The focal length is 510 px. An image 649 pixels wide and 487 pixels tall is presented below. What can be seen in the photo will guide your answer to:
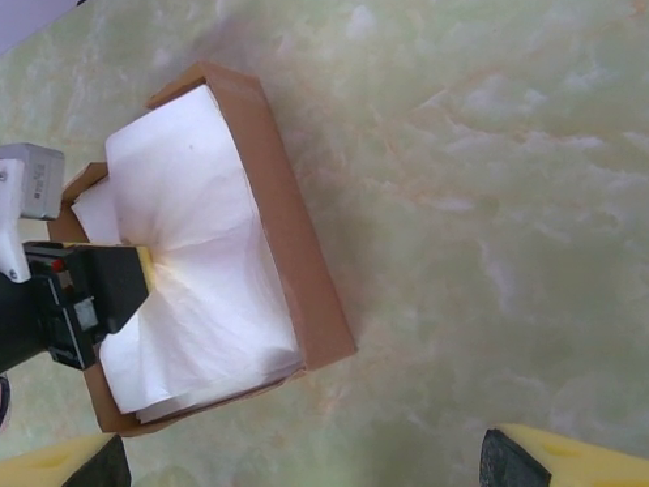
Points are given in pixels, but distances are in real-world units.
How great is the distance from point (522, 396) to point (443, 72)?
0.184 m

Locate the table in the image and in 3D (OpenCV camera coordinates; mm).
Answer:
(526, 135), at (105, -56, 271)

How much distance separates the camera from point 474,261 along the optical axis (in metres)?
0.287

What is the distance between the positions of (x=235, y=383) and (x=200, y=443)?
9.5 cm

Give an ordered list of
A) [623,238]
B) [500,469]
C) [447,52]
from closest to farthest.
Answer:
1. [500,469]
2. [623,238]
3. [447,52]

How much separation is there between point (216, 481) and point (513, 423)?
0.241 m

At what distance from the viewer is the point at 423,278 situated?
0.992 ft

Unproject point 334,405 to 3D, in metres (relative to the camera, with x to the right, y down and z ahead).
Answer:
(0.007, 0.107, 0.336)

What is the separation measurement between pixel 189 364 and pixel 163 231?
99 mm

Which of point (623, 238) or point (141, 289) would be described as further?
point (141, 289)

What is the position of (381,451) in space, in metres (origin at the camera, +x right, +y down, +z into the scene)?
(0.036, 0.131, 0.319)

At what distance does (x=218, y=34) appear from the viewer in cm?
38.1

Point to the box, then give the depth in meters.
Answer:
(304,259), 0.314 meters

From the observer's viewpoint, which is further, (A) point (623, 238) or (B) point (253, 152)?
(B) point (253, 152)

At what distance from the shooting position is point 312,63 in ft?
1.111

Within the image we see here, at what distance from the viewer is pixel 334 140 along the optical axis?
331 mm

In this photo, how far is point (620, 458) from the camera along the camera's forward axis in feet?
0.249

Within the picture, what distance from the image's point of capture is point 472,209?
0.942 feet

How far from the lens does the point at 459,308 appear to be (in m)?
0.292
